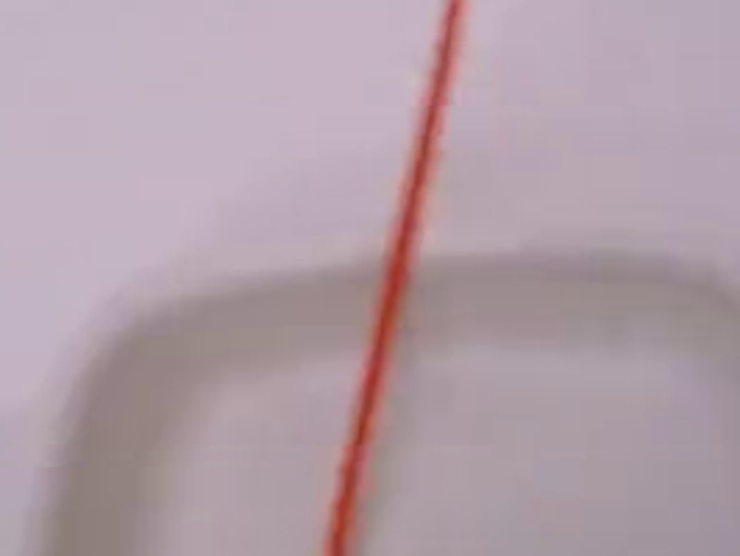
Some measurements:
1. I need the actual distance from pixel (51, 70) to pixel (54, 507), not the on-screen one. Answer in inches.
Roughly 6.9 inches.
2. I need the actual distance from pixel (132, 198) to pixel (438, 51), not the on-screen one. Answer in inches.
Roughly 4.3 inches.
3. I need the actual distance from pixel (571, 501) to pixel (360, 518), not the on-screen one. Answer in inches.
Roughly 2.2 inches.
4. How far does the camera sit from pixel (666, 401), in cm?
Maybe 28.5 centimeters.
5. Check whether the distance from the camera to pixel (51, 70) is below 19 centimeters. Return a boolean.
false
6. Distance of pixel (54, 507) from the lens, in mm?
About 273 millimeters.
